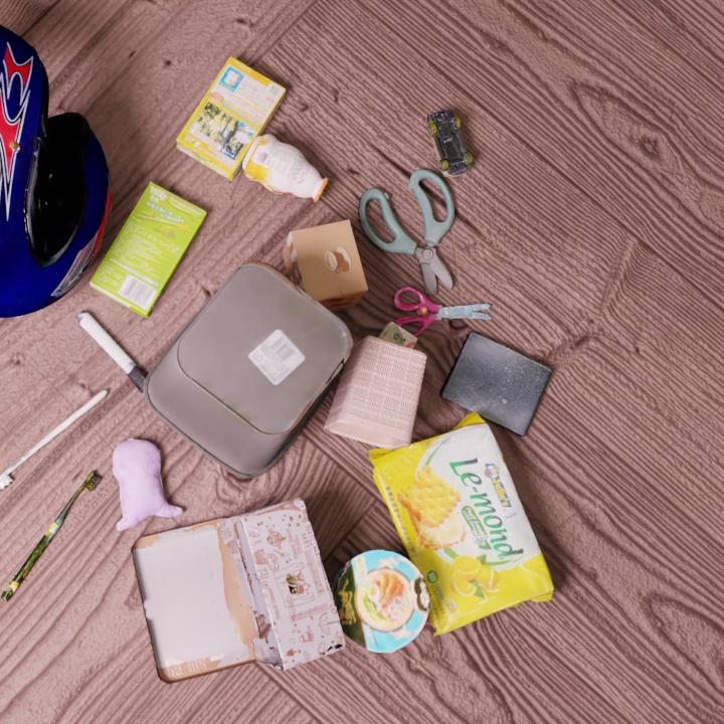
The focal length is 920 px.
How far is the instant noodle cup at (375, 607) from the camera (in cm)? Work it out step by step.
Edge pixels: (381, 549), (381, 652)
Real size parallel to the image plane: about 12.1 cm
Apparent size = 652 - 549 = 103 px
Depth = focal length * real size / apparent size = 920 * 12.1 / 103 = 108.1 cm
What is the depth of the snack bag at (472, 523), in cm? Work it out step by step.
Edge pixels: (428, 437), (496, 612)
Real size parallel to the image plane: about 22.9 cm
Apparent size = sqrt((496 - 428)^2 + (612 - 437)^2) = 188 px
Depth = focal length * real size / apparent size = 920 * 22.9 / 188 = 112.1 cm
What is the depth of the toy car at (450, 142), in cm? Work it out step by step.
Edge pixels: (441, 110), (460, 175)
Real size parallel to the image plane: about 9.0 cm
Apparent size = sqrt((460 - 441)^2 + (175 - 110)^2) = 68 px
Depth = focal length * real size / apparent size = 920 * 9.0 / 68 = 121.8 cm
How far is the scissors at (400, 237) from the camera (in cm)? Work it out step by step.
Edge pixels: (429, 170), (429, 294)
Real size parallel to the image plane: about 16.3 cm
Apparent size = 294 - 170 = 124 px
Depth = focal length * real size / apparent size = 920 * 16.3 / 124 = 120.9 cm
